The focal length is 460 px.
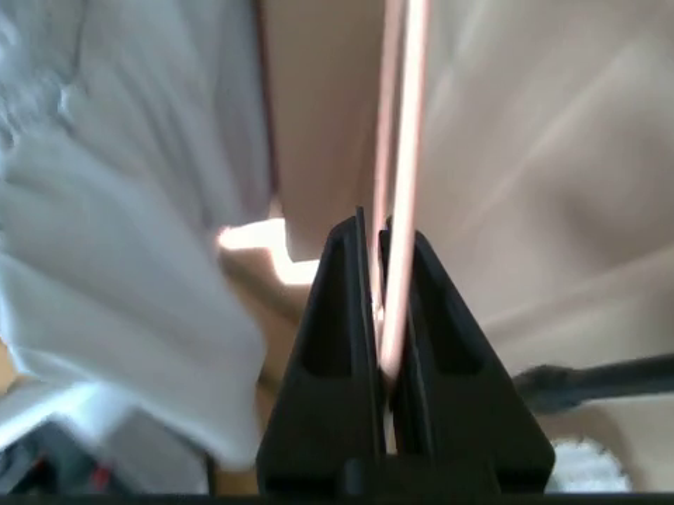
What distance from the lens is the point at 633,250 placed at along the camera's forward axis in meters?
0.451

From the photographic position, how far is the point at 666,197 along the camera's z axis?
382mm

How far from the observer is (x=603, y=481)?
66.7 cm

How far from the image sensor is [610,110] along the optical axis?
35.3 cm
